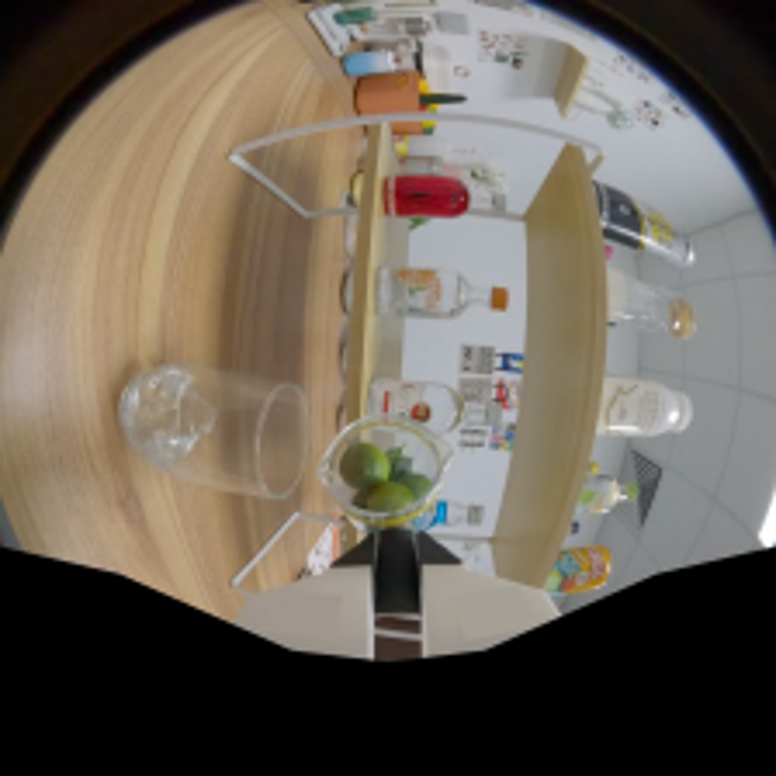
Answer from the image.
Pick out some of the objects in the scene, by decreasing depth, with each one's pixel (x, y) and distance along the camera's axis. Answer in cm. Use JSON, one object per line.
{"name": "clear glass bottle", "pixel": [413, 164], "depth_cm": 55.1}
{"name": "white bottle", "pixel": [417, 143], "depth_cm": 53.9}
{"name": "clear glass bottle", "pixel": [438, 407], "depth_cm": 20.9}
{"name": "clear glass bottle", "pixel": [424, 292], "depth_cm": 20.3}
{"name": "clear glass bottle", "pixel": [601, 493], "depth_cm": 20.3}
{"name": "red bottle", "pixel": [403, 195], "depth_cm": 20.1}
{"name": "clear drinking glass", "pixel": [247, 434], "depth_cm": 12.1}

